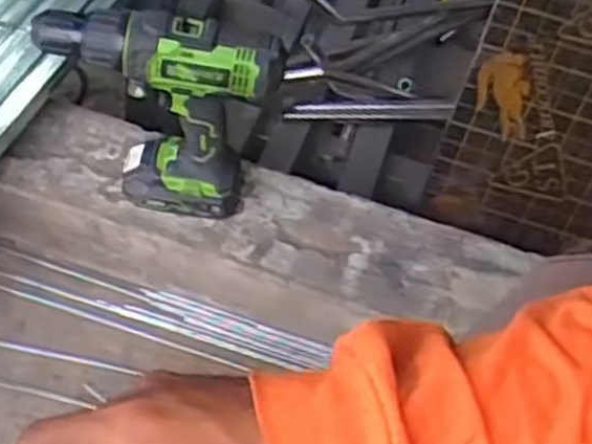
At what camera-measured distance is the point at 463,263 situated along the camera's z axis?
922 mm

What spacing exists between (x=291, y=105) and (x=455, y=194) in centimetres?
32.3

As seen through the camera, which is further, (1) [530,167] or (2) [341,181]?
(2) [341,181]

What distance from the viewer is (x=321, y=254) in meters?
0.907

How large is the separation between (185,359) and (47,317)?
161mm

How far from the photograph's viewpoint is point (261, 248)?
0.897 meters

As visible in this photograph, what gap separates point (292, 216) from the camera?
0.932m

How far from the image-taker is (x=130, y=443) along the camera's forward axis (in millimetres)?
295

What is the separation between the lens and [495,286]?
905mm

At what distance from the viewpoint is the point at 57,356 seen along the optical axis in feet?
2.924

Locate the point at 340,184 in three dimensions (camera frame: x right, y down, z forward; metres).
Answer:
(0.067, -0.057, 1.292)

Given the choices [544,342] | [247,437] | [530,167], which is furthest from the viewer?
[530,167]

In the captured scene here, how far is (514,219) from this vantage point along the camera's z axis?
1033 millimetres

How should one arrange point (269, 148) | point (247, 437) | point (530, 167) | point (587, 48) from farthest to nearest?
point (269, 148)
point (530, 167)
point (587, 48)
point (247, 437)

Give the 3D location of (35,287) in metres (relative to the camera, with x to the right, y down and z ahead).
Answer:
(-0.298, 0.075, 0.936)

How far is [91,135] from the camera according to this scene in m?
0.953

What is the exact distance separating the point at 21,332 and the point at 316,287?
32.6 centimetres

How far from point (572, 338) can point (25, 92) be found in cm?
68.8

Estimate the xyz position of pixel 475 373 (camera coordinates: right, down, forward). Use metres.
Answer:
(0.067, 0.057, 0.319)

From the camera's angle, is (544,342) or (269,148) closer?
(544,342)

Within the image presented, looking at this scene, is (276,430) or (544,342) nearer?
(276,430)

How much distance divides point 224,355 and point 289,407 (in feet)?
2.087

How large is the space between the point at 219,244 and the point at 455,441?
0.607 m
